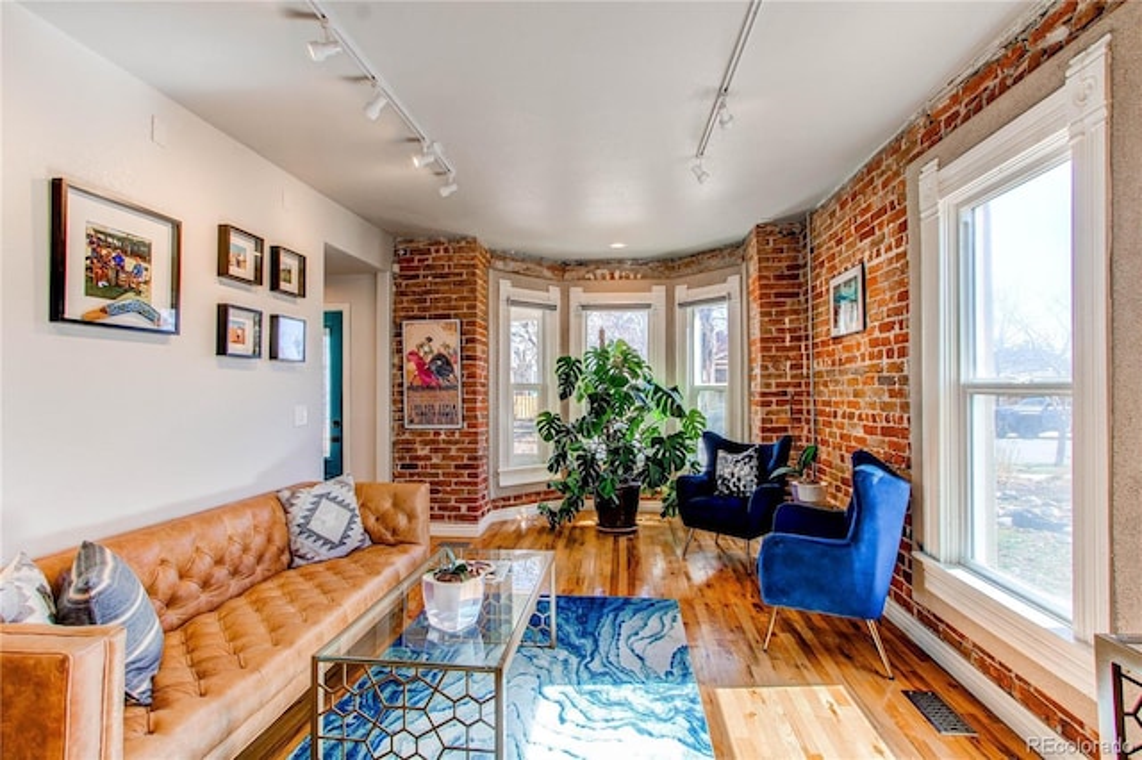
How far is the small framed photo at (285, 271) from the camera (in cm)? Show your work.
Endpoints: (287, 248), (287, 295)
Real size ≈ 27.7 cm
Apparent size = 295 − 248 = 47 px
Focal length ≈ 540 px
Distance from the camera = focal length × real size / apparent size = 540 × 27.7 / 47 = 318.3 cm
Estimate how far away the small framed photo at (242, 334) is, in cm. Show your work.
Endpoints: (239, 305), (239, 358)
Real size ≈ 26.6 cm
Apparent size = 358 − 305 = 53 px
Distance from the camera = focal length × real size / apparent size = 540 × 26.6 / 53 = 271.0 cm
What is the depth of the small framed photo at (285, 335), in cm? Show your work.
Endpoints: (287, 315), (287, 362)
Real size ≈ 27.3 cm
Apparent size = 362 − 315 = 47 px
Distance from the camera = focal length × real size / apparent size = 540 × 27.3 / 47 = 313.7 cm
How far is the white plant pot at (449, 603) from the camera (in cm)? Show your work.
Endpoints: (422, 597), (484, 597)
Real size ≈ 22.3 cm
Apparent size = 484 − 422 = 62 px
Distance from the camera = focal length × real size / apparent size = 540 × 22.3 / 62 = 194.2 cm
